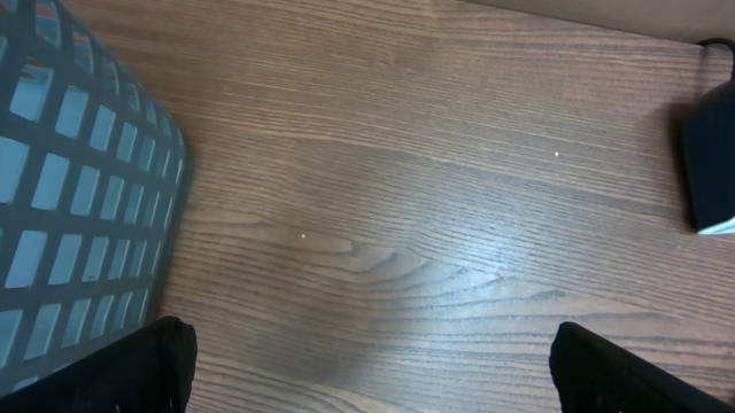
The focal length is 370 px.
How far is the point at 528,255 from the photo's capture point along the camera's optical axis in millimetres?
325

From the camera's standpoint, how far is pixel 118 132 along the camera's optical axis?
217 millimetres

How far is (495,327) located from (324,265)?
15.6 centimetres

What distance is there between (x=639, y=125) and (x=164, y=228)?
423mm

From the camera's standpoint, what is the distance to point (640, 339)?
31.1cm

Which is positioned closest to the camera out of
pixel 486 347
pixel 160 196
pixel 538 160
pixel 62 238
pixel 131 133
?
pixel 62 238

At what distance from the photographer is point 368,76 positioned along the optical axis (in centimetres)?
35.7

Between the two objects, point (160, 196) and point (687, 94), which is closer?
point (160, 196)

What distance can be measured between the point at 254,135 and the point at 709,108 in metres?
0.38

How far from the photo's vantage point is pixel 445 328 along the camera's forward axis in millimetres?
317

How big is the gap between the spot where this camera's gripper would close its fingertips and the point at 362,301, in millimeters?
232

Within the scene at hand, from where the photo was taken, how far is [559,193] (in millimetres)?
333

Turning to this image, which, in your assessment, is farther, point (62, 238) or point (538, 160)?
point (538, 160)

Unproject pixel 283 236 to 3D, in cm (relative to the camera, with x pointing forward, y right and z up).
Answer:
(33.3, -7.6, -2.6)

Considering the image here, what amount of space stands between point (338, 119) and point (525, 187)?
182mm

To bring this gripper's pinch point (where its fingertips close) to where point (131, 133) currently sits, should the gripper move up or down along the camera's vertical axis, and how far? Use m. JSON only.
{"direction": "up", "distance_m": 0.080}

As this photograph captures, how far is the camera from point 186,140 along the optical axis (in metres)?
0.35

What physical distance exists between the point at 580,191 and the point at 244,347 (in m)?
0.33

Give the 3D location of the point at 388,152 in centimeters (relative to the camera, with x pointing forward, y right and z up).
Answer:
(34.4, 1.8, 5.1)

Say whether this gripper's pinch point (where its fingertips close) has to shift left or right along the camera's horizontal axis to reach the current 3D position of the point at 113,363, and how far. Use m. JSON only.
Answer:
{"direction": "left", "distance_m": 0.047}

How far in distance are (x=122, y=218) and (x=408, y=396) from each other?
0.828ft

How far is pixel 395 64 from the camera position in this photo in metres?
0.36

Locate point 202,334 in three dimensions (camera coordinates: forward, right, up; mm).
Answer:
(320, -143, -110)

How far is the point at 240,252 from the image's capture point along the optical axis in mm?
331

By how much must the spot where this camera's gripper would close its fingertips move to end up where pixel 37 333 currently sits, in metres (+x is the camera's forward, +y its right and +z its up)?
(0.086, -0.162, -0.028)

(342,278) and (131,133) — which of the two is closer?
(131,133)

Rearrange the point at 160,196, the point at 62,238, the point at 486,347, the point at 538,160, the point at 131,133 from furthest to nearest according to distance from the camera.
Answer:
the point at 538,160
the point at 486,347
the point at 160,196
the point at 131,133
the point at 62,238
